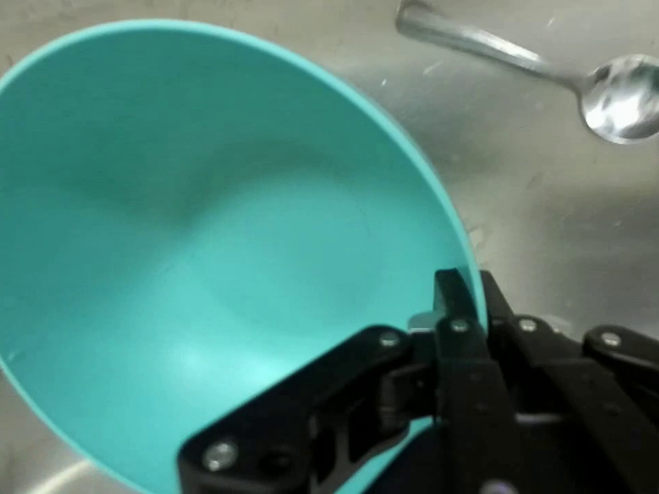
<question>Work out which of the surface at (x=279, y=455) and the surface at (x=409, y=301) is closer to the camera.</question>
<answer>The surface at (x=279, y=455) is the nearer one.</answer>
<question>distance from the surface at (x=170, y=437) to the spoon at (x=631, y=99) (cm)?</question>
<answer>29.3 cm</answer>
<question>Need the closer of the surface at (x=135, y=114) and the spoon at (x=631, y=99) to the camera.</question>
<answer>The surface at (x=135, y=114), I think.</answer>
